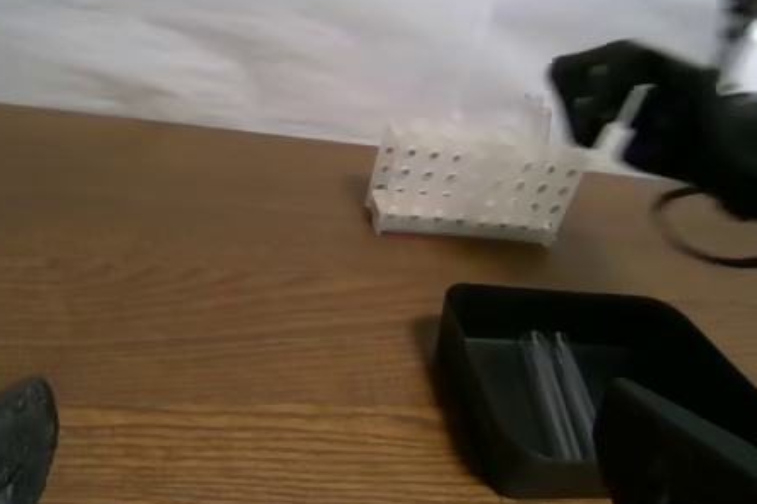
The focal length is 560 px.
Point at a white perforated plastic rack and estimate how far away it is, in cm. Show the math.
Pixel: (467, 181)
Endpoints: (375, 167), (578, 181)
Span in pixels = sqrt((578 - 375)^2 + (181 - 167)^2) = 203 px
True span: about 19.1 cm
Distance from the camera = focal length * true span / span in pixels = 560 * 19.1 / 203 = 52.7 cm
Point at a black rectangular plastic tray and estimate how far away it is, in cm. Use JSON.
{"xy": [638, 342], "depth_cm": 40.7}
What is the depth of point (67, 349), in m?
0.33
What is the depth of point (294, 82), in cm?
61.0
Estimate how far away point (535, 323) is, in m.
0.39
